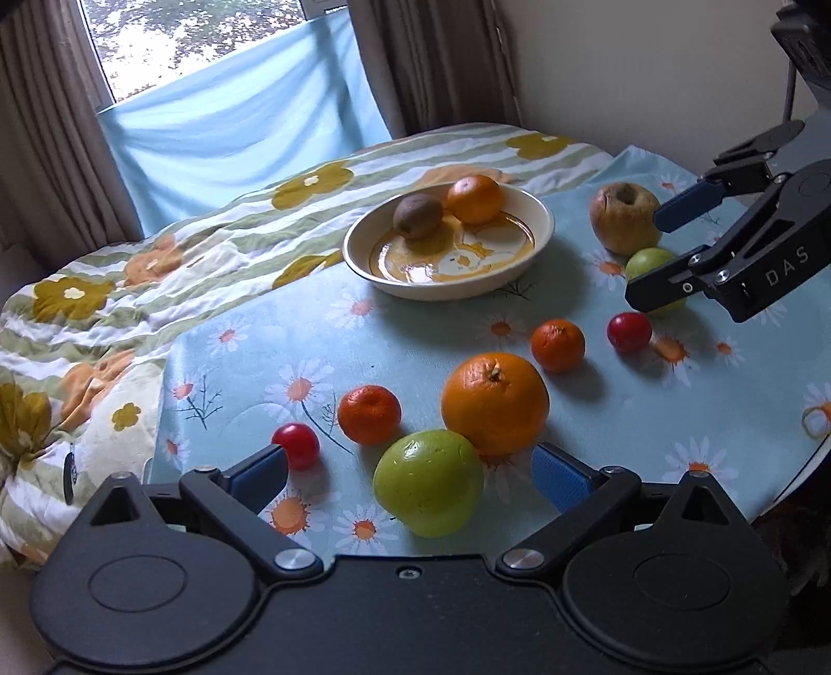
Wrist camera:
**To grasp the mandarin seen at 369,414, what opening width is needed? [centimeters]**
3.9 cm

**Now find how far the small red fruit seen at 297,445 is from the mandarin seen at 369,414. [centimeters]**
5.0 cm

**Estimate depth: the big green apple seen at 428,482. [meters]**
0.169 m

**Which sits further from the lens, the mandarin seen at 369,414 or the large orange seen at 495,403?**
The mandarin

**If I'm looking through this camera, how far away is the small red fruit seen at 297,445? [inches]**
8.9 in

